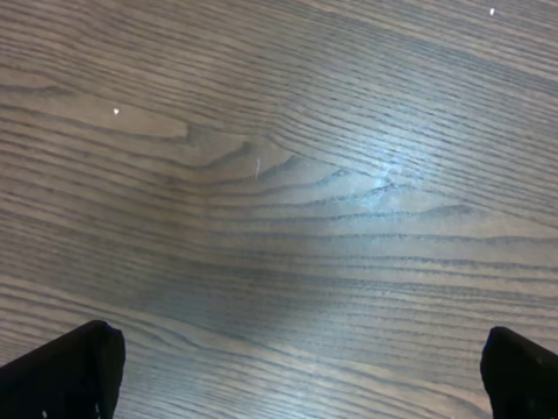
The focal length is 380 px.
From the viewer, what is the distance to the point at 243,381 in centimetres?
24.8

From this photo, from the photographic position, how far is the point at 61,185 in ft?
0.785

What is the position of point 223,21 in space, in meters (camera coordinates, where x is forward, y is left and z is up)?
(0.230, 0.033, 0.114)

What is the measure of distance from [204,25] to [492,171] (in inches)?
7.96

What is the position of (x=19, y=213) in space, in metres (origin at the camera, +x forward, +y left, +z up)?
(0.241, 0.161, -0.003)

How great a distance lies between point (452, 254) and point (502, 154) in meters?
0.072

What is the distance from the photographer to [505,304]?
0.792 ft

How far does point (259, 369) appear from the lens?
0.811ft

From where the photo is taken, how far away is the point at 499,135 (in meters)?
0.233

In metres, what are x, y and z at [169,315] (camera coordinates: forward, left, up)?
(0.245, 0.070, -0.068)

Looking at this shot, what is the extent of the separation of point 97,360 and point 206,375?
17.4 centimetres

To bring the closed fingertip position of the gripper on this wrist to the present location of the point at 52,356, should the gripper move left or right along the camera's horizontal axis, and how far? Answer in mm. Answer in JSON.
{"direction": "left", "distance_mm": 48}

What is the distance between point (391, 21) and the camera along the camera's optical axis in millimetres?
229

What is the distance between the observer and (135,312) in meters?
0.245

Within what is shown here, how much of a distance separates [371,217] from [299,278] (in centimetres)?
6.1

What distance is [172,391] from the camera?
24.9 cm

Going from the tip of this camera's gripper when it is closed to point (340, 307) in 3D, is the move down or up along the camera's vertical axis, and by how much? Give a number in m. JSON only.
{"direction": "down", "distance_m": 0.030}

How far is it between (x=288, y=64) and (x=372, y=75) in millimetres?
52

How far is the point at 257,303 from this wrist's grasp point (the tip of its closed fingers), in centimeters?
15.2

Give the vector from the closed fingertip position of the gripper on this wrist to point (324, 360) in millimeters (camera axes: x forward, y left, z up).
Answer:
(151, -26, -65)

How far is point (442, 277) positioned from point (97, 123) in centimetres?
23.8

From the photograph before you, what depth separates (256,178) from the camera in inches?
9.34
